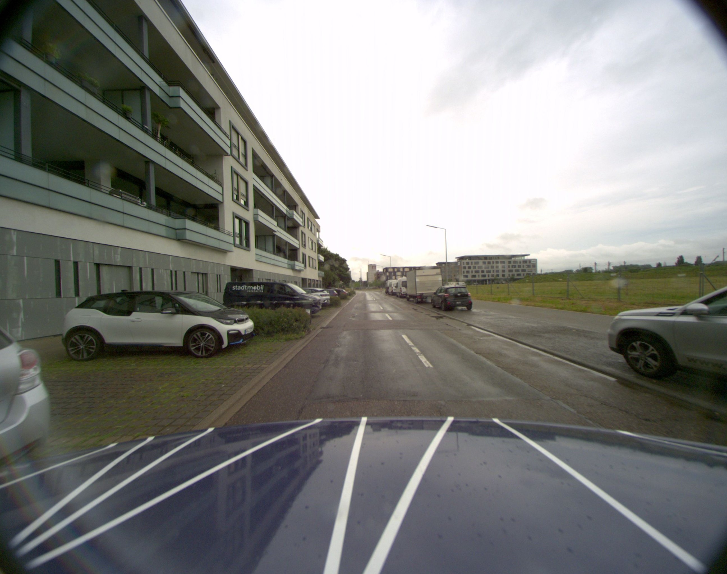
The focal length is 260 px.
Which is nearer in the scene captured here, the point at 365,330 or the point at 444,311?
the point at 365,330

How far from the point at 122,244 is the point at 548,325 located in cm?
1691

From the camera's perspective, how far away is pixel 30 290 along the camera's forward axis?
7.65 meters

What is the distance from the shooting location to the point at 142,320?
5.72m

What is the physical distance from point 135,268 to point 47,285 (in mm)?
3226

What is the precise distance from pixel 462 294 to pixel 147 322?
542 inches

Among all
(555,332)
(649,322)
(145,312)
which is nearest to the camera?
(649,322)

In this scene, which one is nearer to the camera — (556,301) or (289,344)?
(289,344)

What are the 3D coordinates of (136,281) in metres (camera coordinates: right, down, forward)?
(-10.03, -0.37, 11.20)

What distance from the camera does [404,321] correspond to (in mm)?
11623

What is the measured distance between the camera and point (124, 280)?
10.8m

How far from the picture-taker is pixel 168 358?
641 centimetres

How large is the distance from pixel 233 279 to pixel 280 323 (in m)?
16.0

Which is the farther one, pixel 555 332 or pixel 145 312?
pixel 555 332

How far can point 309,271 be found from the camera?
4545 centimetres

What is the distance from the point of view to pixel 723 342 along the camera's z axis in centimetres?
315

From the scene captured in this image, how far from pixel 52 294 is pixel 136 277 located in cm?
310

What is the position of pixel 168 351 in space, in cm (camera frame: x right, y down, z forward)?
(-443, 138, 576)

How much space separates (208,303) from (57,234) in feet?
20.2

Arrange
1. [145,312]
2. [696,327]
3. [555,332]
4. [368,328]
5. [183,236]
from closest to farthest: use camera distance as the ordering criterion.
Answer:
[696,327] → [145,312] → [555,332] → [368,328] → [183,236]

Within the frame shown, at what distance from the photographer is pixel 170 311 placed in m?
5.88

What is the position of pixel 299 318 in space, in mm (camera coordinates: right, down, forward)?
(-2204, 969, 8668)

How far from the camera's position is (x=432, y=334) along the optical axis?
8660mm
